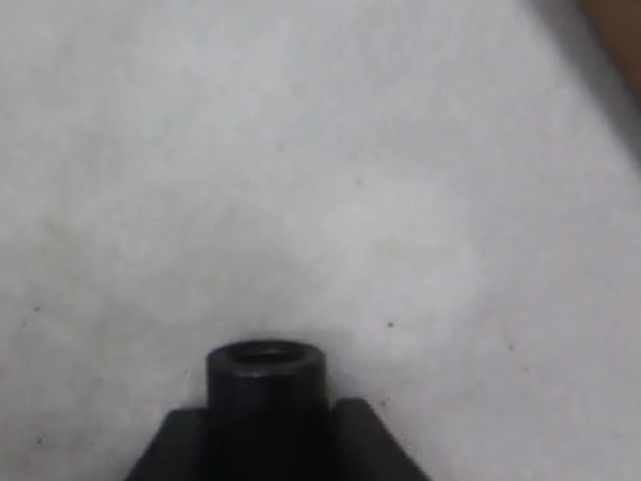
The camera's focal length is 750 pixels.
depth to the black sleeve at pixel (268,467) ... 4.0 in
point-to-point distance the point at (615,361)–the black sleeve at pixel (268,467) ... 2.1 in
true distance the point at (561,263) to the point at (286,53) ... 2.0 in
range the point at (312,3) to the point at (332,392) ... 2.2 in
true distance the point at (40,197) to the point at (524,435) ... 3.1 in
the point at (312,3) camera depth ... 4.0 in
